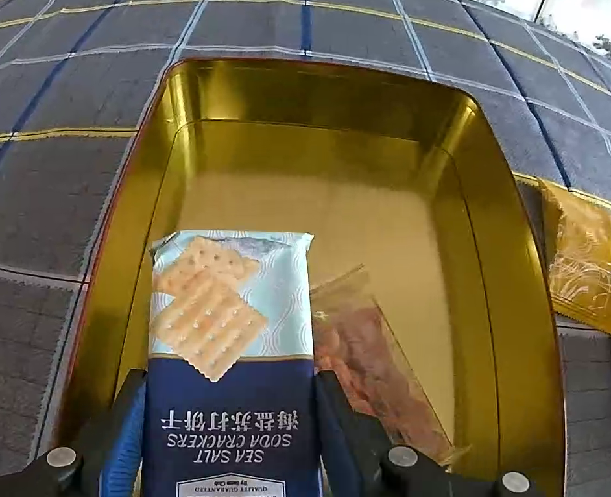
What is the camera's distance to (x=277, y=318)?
123 mm

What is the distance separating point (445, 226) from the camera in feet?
0.714

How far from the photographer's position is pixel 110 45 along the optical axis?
289 millimetres

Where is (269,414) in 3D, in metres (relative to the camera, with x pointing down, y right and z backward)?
(0.047, -0.009, -0.106)

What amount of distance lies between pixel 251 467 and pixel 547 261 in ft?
0.677

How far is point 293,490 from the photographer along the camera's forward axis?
94 millimetres

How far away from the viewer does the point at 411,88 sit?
0.212 meters

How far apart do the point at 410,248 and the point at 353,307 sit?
0.059 metres

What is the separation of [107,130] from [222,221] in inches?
4.35

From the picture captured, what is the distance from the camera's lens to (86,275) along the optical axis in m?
0.175

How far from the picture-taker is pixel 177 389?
10.6 cm

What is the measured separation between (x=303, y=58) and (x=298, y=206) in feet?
0.500

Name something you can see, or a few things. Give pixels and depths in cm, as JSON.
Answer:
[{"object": "gold tin", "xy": [521, 253], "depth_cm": 16.6}, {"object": "cracker pack", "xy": [232, 402], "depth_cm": 10.6}]

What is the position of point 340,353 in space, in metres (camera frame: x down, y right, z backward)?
(0.040, 0.014, -0.150)

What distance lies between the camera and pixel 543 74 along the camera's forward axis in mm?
358

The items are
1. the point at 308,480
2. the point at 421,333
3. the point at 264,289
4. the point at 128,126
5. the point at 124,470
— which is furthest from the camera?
the point at 128,126

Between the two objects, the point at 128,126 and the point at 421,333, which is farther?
the point at 128,126

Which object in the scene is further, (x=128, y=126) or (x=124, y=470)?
(x=128, y=126)
